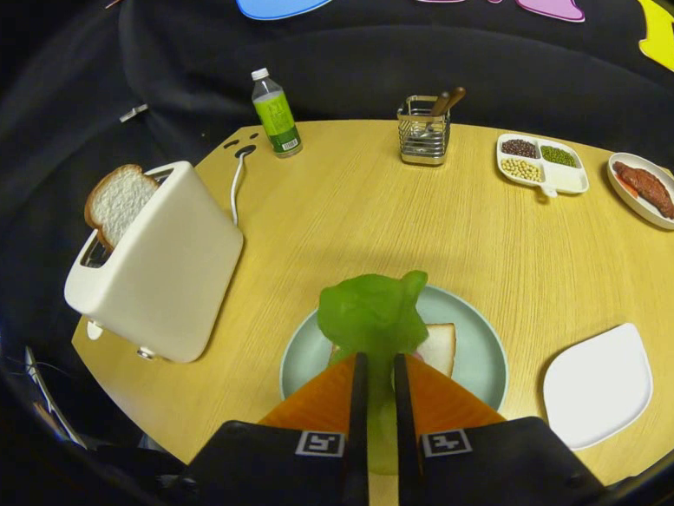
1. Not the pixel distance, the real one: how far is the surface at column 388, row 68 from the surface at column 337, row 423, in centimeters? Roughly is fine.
66 cm
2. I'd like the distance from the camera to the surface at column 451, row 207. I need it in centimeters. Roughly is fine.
36 cm
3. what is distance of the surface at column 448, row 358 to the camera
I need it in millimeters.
210 mm
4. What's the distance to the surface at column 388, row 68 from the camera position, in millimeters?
475 mm
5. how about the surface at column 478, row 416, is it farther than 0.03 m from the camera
Yes
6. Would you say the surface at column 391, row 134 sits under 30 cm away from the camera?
No
